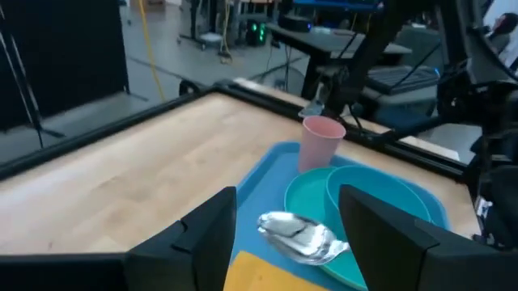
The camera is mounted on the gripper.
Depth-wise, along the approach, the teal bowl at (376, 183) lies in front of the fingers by 299mm.
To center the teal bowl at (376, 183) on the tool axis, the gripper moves 184mm to the right and 150mm down.
